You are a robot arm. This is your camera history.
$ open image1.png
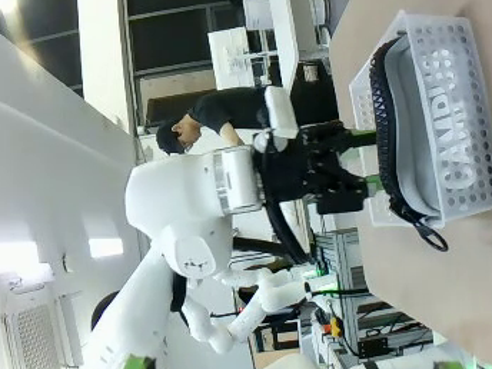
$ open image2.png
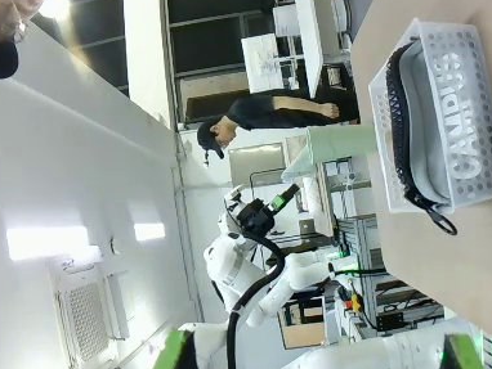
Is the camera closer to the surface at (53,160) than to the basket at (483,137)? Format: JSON {"answer": false}
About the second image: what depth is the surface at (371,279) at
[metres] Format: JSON {"answer_m": 2.9}
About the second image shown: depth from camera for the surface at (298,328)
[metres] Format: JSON {"answer_m": 4.1}
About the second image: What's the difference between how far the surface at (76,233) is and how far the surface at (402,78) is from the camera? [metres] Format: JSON {"answer_m": 3.3}
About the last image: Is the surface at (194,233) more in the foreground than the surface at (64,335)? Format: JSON {"answer": false}
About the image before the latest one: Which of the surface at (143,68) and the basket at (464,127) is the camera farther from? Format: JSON {"answer": "surface at (143,68)"}
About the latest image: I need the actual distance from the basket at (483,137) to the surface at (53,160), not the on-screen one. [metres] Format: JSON {"answer_m": 3.7}
